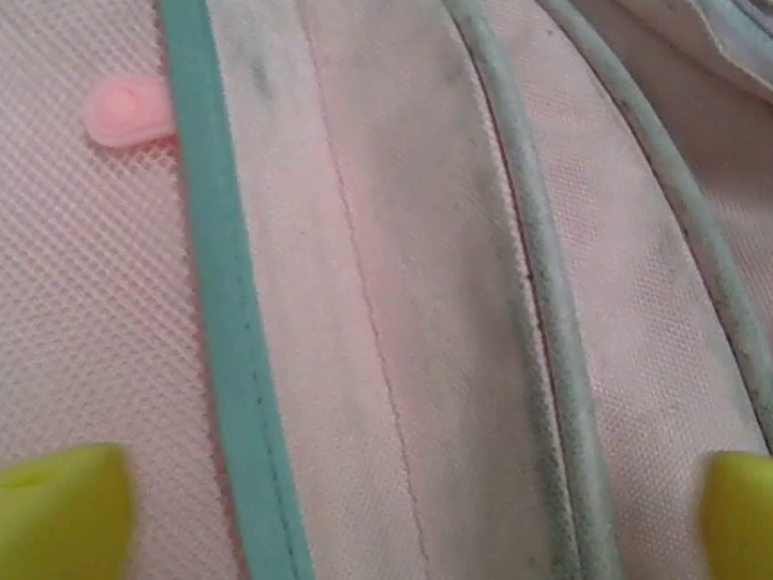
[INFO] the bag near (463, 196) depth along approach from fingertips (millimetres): 33
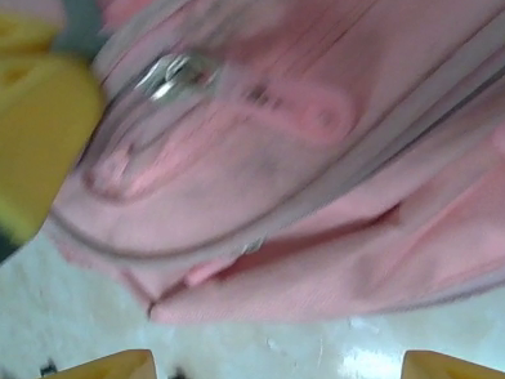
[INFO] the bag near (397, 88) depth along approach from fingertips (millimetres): 40
